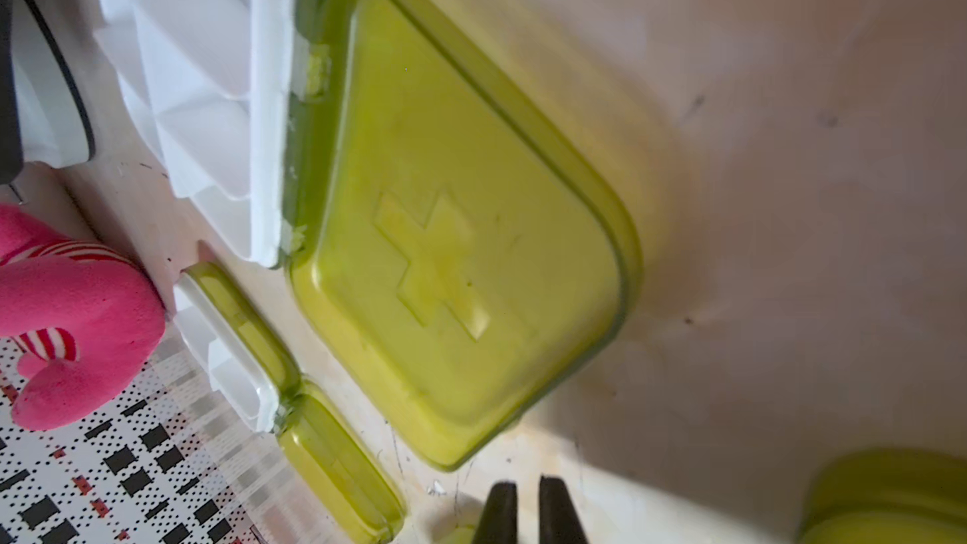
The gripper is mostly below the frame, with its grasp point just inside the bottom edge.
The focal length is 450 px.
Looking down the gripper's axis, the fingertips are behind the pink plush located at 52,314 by 0.148 m.
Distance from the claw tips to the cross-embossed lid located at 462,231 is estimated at 0.058 m.
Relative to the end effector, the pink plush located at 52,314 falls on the left.
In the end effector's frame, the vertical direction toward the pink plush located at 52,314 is down.
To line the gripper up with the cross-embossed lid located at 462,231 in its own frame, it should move 0.013 m to the left and 0.053 m up.
